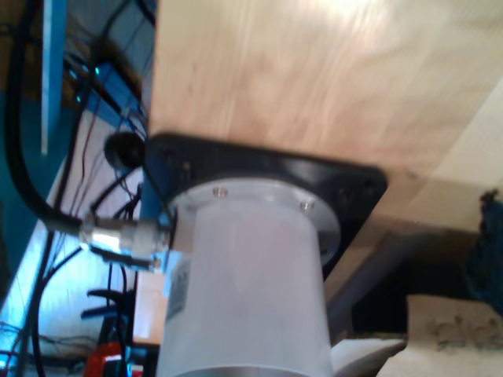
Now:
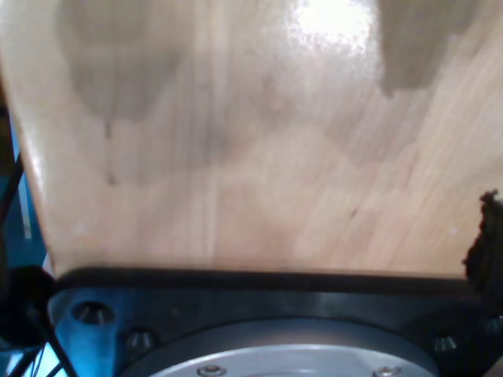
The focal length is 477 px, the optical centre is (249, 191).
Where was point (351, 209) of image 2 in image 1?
[295, 116]
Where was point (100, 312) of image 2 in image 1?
[169, 156]
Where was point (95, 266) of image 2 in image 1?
[171, 133]
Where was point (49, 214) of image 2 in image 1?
[157, 103]
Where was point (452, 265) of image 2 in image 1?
[343, 153]
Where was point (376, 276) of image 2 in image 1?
[306, 154]
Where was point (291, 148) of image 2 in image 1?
[270, 83]
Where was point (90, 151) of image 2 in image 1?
[183, 75]
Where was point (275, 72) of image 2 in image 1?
[266, 50]
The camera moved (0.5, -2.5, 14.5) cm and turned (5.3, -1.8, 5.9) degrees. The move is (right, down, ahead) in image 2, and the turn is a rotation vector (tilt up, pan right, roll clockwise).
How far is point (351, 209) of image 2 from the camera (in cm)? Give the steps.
Match in image 1: (295, 116)
Lens distortion: small
Corrected for the turn = (295, 116) rotated by (-5.3, 1.8, -5.9) degrees = (304, 155)
Parallax in y = 155 − 209 = -54 px
Pixels from centre = 155 − 191 = -36 px
Depth = (focal length × move down − pixels from centre × move ahead) / parallax = (477 × (-2.5) − (-36) × 14.5) / (-54) = (-1192.5 − (-522)) / (-54) = -670.5 / (-54) = 12.4 cm
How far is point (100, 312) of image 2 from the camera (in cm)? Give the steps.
Match in image 1: (169, 156)
Lens distortion: small
Corrected for the turn = (169, 156) rotated by (-5.3, 1.8, -5.9) degrees = (184, 208)
Parallax in y = 208 − 312 = -104 px
Pixels from centre = 208 − 191 = 17 px
Depth = (focal length × move down − pixels from centre × move ahead) / parallax = (477 × (-2.5) − 17 × 14.5) / (-104) = (-1192.5 − 246.5) / (-104) = -1439 / (-104) = 13.8 cm
